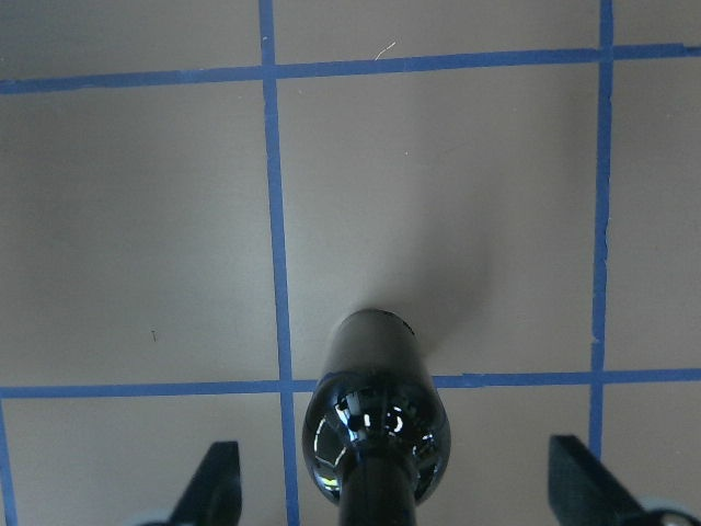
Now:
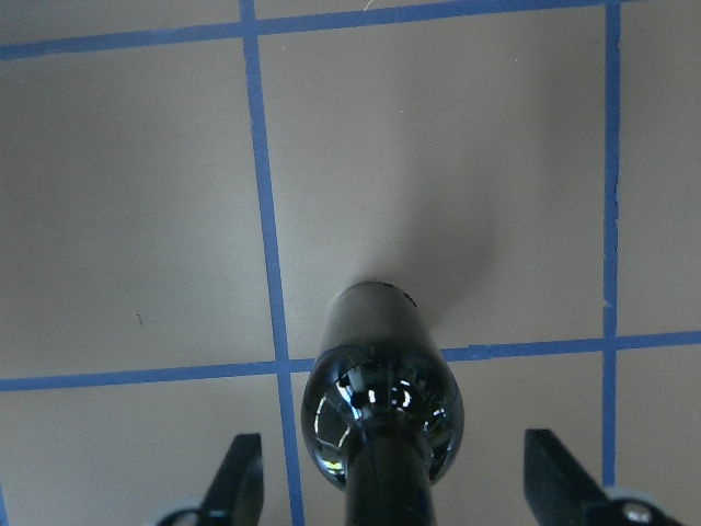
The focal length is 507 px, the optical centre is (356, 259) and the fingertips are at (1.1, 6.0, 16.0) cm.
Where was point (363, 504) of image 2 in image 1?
[353, 519]
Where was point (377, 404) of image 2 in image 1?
[371, 428]
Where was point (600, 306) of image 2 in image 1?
[589, 341]
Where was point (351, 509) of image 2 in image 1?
[342, 522]
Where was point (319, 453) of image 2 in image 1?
[317, 470]
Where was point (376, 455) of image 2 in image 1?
[368, 474]
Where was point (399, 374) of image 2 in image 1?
[392, 400]
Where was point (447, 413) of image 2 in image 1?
[435, 438]
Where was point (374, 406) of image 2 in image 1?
[368, 429]
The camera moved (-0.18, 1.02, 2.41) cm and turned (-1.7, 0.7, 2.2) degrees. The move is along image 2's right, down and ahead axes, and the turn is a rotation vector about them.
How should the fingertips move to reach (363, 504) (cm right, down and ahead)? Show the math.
Same point in image 1: (353, 519)
Lens distortion: small
Corrected for the turn = (353, 519) rotated by (1.7, -0.7, -2.2) degrees = (356, 500)
Disparity in x = 356 − 363 = -7 px, too small to triangulate
Depth by eye ≈ 15.4 cm
Right of the camera = (x − centre x) × depth ÷ focal length = (363 − 356) × 15.4 ÷ 507 = 0.2 cm
Down from the camera = (y − centre y) × depth ÷ focal length = (504 − 259) × 15.4 ÷ 507 = 7.4 cm
Offset = (right, down, depth) − fingertips = (0.2, 7.4, 15.4) − (1.1, 6.0, 16.0) = (-0.9, 1.4, -0.6) cm
Between the fingers? maybe
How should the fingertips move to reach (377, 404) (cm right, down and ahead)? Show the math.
Same point in image 1: (371, 428)
Lens distortion: small
Corrected for the turn = (371, 428) rotated by (1.7, -0.7, -2.2) degrees = (371, 411)
Disparity in y = 411 − 404 = 7 px, too small to triangulate
Depth by eye ≈ 20.2 cm
Right of the camera = (x − centre x) × depth ÷ focal length = (377 − 356) × 20.2 ÷ 507 = 0.8 cm
Down from the camera = (y − centre y) × depth ÷ focal length = (404 − 259) × 20.2 ÷ 507 = 5.8 cm
Offset = (right, down, depth) − fingertips = (0.8, 5.8, 20.2) − (1.1, 6.0, 16.0) = (-0.3, -0.2, 4.2) cm
Between the fingers? no
